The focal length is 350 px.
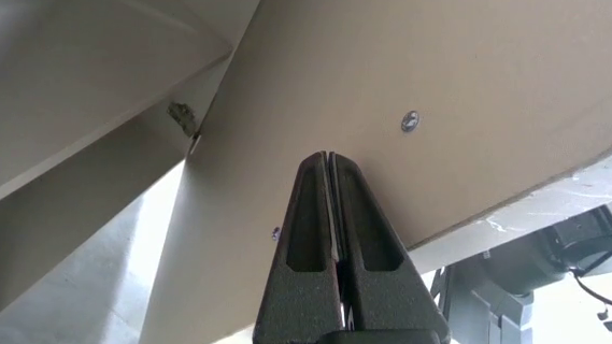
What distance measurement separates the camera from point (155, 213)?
73.7cm

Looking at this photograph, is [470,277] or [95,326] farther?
[95,326]

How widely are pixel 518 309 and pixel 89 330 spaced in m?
0.659

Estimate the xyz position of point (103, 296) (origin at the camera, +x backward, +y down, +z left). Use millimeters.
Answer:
(-616, 224, 365)

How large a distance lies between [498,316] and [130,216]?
66.6cm

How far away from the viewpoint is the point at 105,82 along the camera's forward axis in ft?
1.205

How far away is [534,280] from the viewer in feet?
1.361

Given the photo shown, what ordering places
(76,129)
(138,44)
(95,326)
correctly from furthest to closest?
(95,326) → (138,44) → (76,129)

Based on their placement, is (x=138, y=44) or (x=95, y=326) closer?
(x=138, y=44)

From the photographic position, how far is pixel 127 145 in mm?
642

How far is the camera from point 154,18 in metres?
0.449

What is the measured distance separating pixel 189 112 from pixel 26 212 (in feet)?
0.937

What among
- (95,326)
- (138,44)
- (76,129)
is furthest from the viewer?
(95,326)

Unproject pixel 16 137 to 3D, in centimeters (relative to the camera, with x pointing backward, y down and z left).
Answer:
(-29.6, -3.0, 24.9)

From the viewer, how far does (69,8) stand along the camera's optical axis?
0.389m

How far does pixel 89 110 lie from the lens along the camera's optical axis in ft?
1.122

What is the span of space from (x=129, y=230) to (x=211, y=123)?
327mm

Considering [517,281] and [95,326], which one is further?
[95,326]

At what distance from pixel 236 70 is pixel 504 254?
0.427m

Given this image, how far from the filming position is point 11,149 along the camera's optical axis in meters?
0.288

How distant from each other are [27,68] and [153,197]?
0.452 meters

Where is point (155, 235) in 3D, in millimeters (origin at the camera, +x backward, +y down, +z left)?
(-715, 133, 311)

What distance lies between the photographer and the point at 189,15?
488mm
